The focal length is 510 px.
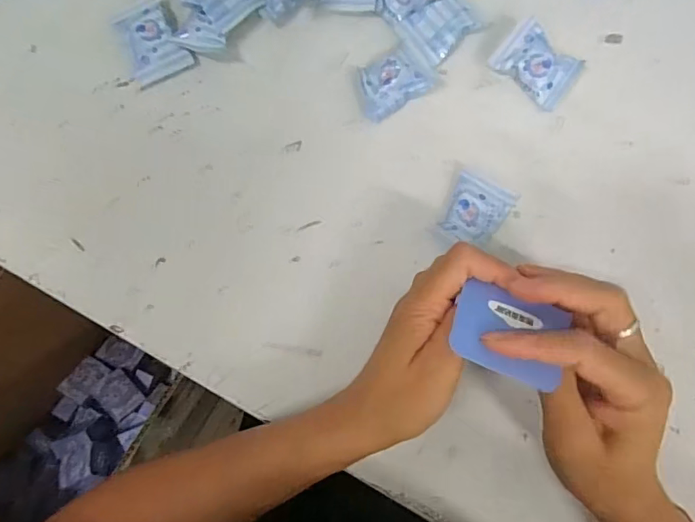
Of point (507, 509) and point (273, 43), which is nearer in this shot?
point (507, 509)

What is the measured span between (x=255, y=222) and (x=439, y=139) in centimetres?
14.9

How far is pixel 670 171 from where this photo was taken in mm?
377

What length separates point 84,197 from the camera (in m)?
0.375

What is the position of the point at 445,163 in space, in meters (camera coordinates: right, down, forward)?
(0.071, -0.071, 0.378)

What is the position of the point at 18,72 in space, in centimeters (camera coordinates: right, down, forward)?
(-25.7, -14.7, 39.5)

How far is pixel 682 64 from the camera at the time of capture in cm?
39.2

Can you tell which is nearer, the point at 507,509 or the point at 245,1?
the point at 507,509

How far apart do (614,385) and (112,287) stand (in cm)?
32.4

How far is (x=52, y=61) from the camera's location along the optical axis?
39.7 centimetres

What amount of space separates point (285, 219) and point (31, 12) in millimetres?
267

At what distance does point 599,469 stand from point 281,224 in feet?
0.809

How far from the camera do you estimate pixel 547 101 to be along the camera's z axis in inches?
15.06

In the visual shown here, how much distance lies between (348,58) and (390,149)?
0.253ft

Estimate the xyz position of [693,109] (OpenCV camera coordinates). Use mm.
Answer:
(255, -111, 385)

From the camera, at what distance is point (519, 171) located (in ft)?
1.248

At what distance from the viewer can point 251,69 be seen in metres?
0.391

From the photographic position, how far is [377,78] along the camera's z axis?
38.0cm

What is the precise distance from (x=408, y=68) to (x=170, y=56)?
0.178m

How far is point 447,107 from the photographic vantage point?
1.261ft
